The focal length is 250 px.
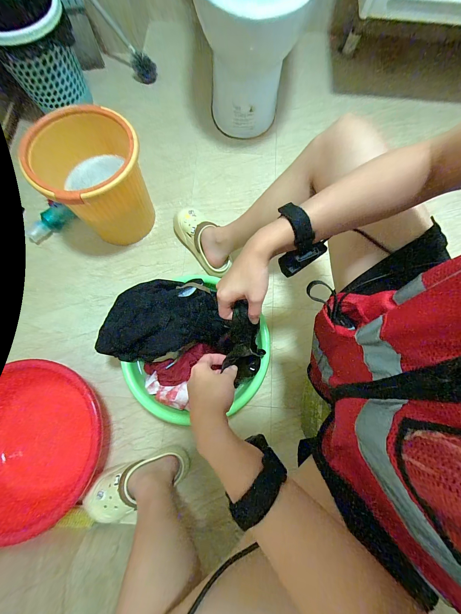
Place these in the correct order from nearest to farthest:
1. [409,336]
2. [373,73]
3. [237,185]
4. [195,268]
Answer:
[409,336] → [195,268] → [237,185] → [373,73]

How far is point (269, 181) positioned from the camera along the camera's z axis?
0.89 meters

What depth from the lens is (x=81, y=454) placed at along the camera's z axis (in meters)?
0.62

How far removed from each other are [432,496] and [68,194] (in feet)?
2.40

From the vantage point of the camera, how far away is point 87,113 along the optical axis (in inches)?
23.89

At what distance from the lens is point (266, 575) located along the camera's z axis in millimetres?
266

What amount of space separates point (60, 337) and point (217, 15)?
0.92 meters

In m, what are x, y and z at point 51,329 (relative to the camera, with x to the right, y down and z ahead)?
(-0.530, 0.066, 0.728)

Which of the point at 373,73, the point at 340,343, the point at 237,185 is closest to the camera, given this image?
the point at 340,343

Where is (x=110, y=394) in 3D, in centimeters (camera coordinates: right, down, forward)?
(-33.4, 24.6, 68.6)

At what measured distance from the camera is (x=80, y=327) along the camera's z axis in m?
0.74

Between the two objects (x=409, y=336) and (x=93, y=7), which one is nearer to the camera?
(x=409, y=336)

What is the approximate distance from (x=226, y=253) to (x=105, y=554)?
74.3 cm

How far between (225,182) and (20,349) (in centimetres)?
82.9

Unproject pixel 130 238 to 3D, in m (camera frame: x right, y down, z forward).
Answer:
(-0.320, -0.219, 0.787)

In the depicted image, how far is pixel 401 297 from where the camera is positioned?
32.4 centimetres

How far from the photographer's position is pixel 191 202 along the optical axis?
869 millimetres

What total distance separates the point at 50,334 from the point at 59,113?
583 millimetres

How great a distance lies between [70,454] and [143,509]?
0.916 ft

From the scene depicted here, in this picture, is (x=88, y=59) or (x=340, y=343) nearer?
(x=340, y=343)

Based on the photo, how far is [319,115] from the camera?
0.94 meters

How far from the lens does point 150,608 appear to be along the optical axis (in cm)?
29.4

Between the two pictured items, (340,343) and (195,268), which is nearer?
(340,343)
